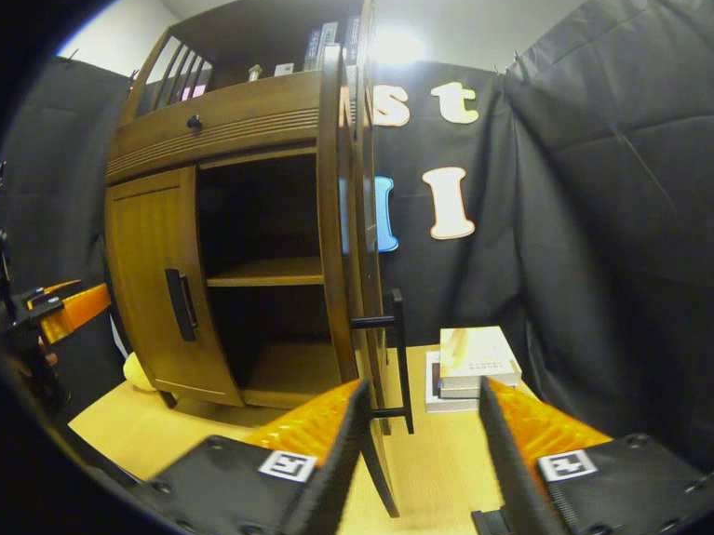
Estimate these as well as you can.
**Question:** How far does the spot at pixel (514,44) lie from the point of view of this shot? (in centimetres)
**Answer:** 91.1

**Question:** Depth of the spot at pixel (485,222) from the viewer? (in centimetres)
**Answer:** 106.4

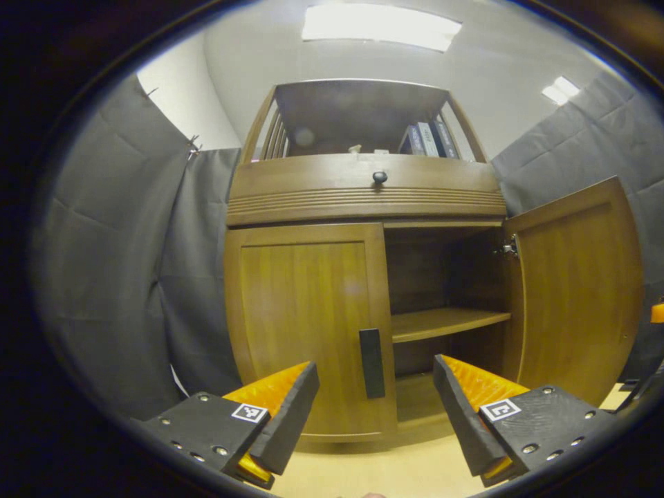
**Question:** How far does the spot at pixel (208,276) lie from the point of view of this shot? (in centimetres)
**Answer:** 97.4

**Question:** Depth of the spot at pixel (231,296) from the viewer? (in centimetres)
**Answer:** 36.1

